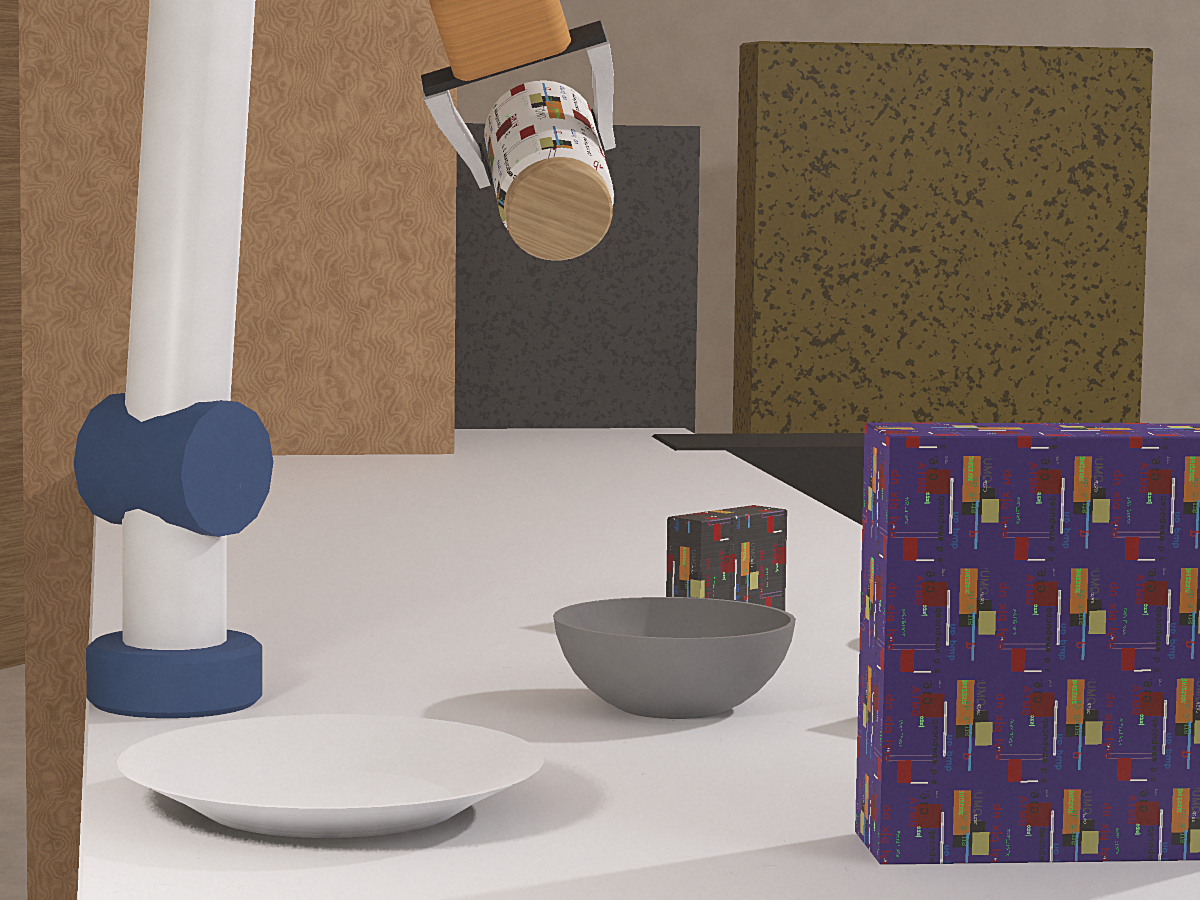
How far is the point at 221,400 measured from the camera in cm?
158.5

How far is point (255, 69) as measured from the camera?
9.021ft

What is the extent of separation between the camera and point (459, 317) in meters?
3.041

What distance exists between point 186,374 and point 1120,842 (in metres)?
0.583

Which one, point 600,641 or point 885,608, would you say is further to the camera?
point 600,641

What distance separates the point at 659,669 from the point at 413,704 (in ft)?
0.508

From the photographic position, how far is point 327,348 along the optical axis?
9.160 ft

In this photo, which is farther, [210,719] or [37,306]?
[37,306]

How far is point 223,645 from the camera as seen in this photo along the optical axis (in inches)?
62.98

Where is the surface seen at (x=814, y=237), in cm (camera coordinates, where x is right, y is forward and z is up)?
(30.7, 409.5, 30.4)

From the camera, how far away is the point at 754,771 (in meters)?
1.462

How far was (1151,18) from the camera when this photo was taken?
16.367 feet

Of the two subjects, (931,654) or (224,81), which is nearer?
(931,654)

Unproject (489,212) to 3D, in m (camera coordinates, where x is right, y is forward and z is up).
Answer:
(-0.117, 3.033, 0.252)

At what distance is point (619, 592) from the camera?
2011 millimetres

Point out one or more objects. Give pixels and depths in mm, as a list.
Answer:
- jar (549, 170): 1803 mm
- plate (330, 771): 1432 mm

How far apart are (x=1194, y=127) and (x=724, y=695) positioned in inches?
141.77

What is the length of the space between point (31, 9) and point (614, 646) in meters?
1.379
